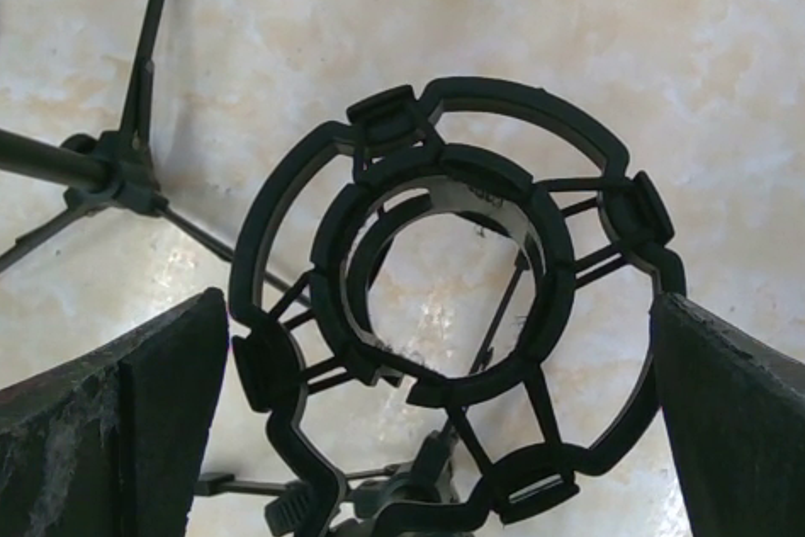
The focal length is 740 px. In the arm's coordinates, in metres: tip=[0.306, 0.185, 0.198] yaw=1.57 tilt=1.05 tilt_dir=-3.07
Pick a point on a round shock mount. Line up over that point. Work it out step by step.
Round shock mount: pixel (469, 184)
Going straight down, the gripper lands at: (499, 326)
Error right in the image: about 0.005 m, ignoring height (the point only appears left of the landing spot because of the viewpoint)
Error up in the image: about 0.029 m
Image right, in the arm's axes = (cos(yaw), sin(yaw)) = (cos(1.57), sin(1.57)) = (0.001, 1.000)
Image up, in the arm's axes = (-sin(yaw), cos(yaw)) = (-1.000, 0.001)
Move = error right * image right + error up * image up = 0.005 * (0.001, 1.000) + 0.029 * (-1.000, 0.001) = (-0.029, 0.005) m
Target = tip + move = (0.306, 0.185) + (-0.029, 0.005) = (0.277, 0.190) m
Length of the move = sqrt((-0.029)^2 + 0.005^2) = 0.029 m
Lined up before moving (within 0.02 m)? 0.029 >= 0.02, so no
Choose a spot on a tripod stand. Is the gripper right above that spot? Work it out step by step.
Tripod stand: pixel (109, 172)
Going straight down, the gripper lands at: (499, 326)
Error right in the image: about -0.161 m
Error up in the image: about 0.064 m
Image right, in the arm's axes = (cos(yaw), sin(yaw)) = (cos(1.57), sin(1.57)) = (0.001, 1.000)
Image up, in the arm's axes = (-sin(yaw), cos(yaw)) = (-1.000, 0.001)
Move = error right * image right + error up * image up = -0.161 * (0.001, 1.000) + 0.064 * (-1.000, 0.001) = (-0.064, -0.161) m
Target = tip + move = (0.306, 0.185) + (-0.064, -0.161) = (0.242, 0.024) m
Length of the move = sqrt((-0.064)^2 + (-0.161)^2) = 0.173 m
Lined up (within 0.02 m)? 0.173 >= 0.02, so no
